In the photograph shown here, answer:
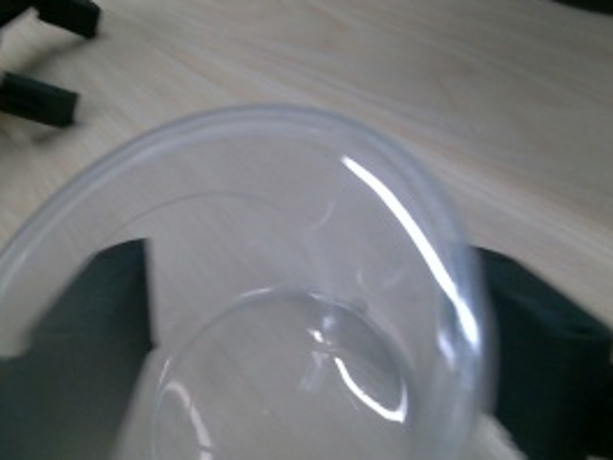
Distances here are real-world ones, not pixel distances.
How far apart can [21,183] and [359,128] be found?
0.606 ft

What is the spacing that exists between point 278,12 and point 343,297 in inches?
7.59

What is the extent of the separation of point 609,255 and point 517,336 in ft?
0.325

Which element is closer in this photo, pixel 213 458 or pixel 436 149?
pixel 213 458

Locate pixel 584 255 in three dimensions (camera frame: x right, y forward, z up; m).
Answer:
(0.085, 0.163, -0.008)

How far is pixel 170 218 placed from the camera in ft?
0.653

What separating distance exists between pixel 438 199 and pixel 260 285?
0.229 feet

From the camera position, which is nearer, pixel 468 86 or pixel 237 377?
pixel 237 377

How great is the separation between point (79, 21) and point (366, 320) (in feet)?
0.976

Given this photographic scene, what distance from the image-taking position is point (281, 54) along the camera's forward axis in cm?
26.8

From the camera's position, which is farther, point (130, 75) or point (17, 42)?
point (17, 42)

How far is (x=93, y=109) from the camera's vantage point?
11.20 inches

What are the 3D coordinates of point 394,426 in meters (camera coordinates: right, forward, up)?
(0.025, 0.144, -0.056)

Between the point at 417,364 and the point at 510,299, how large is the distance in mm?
68

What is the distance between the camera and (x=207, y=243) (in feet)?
0.643

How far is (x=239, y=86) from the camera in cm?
26.0

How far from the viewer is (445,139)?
0.668ft

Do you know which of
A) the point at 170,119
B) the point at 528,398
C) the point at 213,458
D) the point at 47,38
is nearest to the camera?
the point at 528,398

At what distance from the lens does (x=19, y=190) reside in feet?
0.845

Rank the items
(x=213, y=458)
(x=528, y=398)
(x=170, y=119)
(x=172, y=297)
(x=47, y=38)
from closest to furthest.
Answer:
1. (x=528, y=398)
2. (x=213, y=458)
3. (x=172, y=297)
4. (x=170, y=119)
5. (x=47, y=38)

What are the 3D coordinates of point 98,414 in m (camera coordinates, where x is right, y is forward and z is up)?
(-0.033, 0.075, -0.029)

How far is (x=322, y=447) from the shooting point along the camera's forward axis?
0.477ft

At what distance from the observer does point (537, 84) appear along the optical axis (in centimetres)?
20.9
